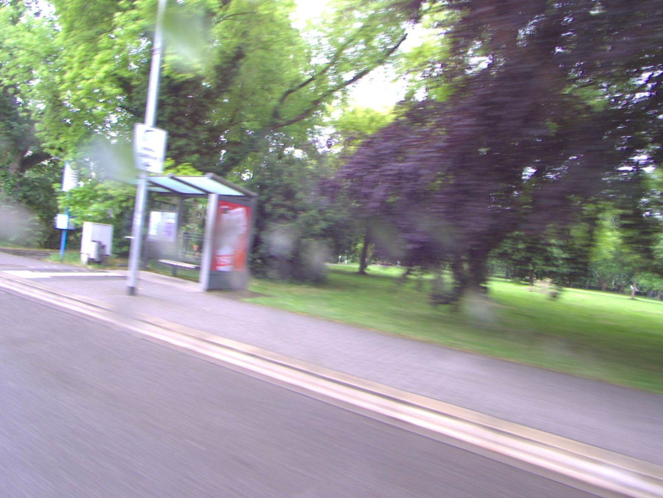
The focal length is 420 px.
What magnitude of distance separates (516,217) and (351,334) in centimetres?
529

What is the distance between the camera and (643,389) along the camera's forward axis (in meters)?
5.82

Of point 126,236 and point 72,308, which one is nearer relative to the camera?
point 72,308

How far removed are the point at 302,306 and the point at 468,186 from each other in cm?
475

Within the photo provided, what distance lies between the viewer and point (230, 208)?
1080 cm

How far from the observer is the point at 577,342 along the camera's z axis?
9623 millimetres

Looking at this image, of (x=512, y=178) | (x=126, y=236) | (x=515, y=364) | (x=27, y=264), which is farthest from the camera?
(x=126, y=236)

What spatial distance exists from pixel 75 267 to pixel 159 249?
2.94 meters

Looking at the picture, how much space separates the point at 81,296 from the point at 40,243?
17237 millimetres

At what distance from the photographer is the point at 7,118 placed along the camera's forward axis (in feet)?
61.6

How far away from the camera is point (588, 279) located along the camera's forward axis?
8.98 m

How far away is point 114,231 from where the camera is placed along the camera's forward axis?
48.2 ft

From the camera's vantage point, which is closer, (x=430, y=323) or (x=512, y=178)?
(x=512, y=178)

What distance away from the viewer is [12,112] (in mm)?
18632

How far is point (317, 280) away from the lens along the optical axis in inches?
707

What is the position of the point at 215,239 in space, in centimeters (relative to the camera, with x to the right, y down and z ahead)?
(-288, -23, 1044)

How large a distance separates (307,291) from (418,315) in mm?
4379

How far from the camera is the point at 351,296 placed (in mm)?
14251

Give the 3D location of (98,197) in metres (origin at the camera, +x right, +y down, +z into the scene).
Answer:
(-8.20, -1.73, 14.79)

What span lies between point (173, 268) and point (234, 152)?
530 cm

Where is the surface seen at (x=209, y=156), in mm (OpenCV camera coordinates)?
(-5035, -3667, 17420)

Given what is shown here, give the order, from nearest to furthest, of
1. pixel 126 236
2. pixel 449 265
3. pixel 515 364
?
pixel 515 364, pixel 449 265, pixel 126 236

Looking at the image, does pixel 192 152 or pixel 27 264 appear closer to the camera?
pixel 27 264
